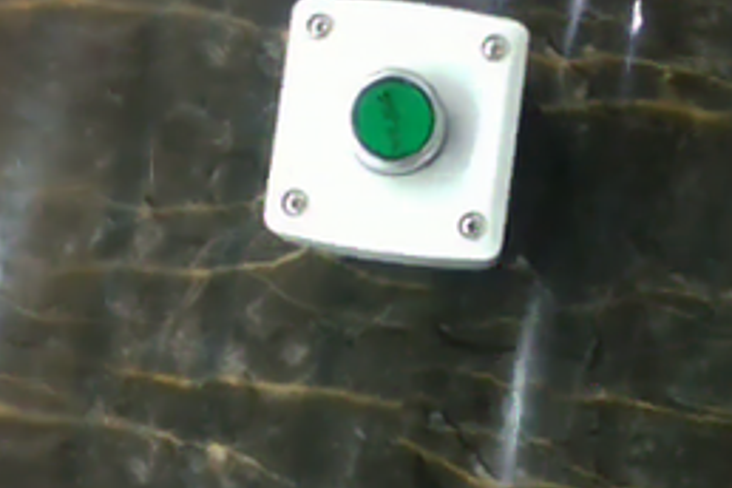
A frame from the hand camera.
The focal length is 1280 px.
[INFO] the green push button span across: 2.4 cm
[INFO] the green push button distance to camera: 35.4 cm
